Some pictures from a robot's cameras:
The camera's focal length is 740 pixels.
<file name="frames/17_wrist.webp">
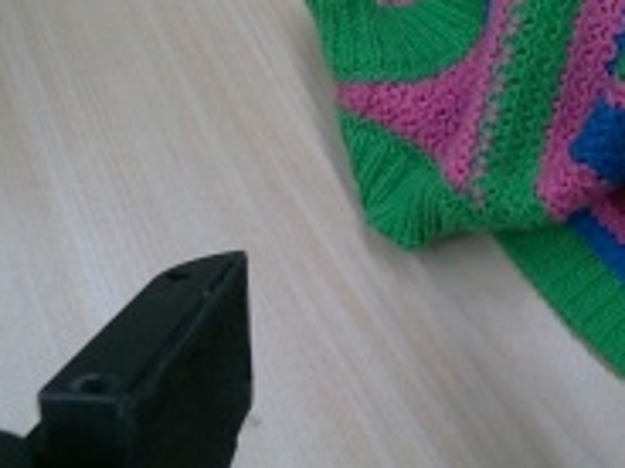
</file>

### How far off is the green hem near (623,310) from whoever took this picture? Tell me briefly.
Roughly 16.5 cm.

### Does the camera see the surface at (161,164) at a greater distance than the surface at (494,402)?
yes

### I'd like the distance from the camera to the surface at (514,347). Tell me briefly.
Maybe 17.1 cm.

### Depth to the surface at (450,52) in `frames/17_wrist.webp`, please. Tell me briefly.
I'd estimate 18.5 cm.

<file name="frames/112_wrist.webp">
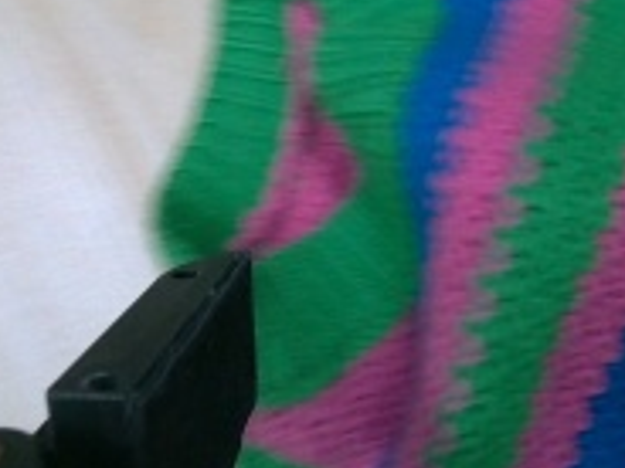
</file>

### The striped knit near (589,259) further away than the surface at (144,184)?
no

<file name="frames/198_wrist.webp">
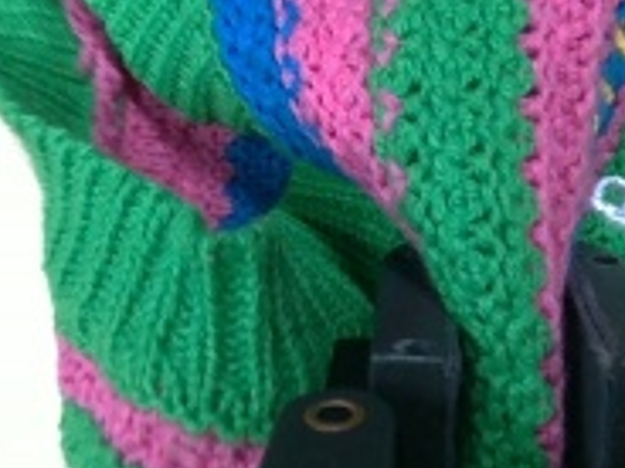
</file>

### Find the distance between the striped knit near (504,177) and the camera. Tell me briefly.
It's roughly 8.3 cm from the lens.

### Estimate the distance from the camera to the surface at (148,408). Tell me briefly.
Somewhere near 9.5 cm.

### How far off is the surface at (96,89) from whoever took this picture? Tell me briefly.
I'd estimate 11.8 cm.

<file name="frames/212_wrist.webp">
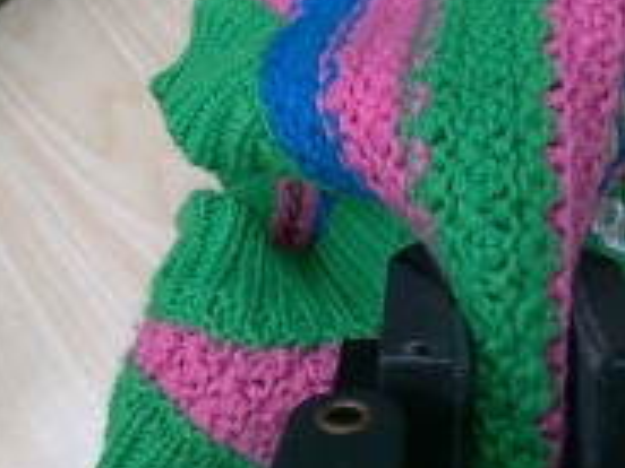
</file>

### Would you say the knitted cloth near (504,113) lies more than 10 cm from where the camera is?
no

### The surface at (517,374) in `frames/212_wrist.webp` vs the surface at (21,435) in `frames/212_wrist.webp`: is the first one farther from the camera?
no

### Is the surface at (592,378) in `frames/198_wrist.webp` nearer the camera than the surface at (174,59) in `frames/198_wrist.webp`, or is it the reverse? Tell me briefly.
Going with the surface at (592,378) in `frames/198_wrist.webp`.

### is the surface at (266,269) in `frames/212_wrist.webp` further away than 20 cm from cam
no

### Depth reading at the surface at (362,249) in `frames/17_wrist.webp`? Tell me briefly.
It's about 19.0 cm away.

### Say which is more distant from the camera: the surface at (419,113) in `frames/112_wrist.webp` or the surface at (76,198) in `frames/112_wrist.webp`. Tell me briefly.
That would be the surface at (76,198) in `frames/112_wrist.webp`.

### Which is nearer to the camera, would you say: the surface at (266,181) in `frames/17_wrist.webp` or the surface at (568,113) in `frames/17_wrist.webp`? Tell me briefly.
The surface at (568,113) in `frames/17_wrist.webp` is closer to the camera.

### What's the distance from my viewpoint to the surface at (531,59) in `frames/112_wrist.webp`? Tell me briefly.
12.4 cm, roughly.

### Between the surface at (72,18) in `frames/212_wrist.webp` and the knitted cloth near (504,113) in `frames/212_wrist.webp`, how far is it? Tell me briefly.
Close to 27.0 cm.

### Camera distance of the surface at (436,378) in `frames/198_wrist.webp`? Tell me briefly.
It's roughly 7.3 cm from the lens.

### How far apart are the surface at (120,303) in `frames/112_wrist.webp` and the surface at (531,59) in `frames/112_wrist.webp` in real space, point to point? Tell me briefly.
Roughly 9.4 cm.

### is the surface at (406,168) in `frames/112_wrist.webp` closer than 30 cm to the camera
yes

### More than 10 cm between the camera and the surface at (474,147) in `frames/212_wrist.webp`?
no

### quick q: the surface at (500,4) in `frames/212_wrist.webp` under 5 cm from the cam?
no

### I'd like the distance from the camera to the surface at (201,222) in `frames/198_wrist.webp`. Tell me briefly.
The camera is 10.1 cm from the surface at (201,222) in `frames/198_wrist.webp`.

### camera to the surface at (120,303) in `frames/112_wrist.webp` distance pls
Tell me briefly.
15.7 cm or so.

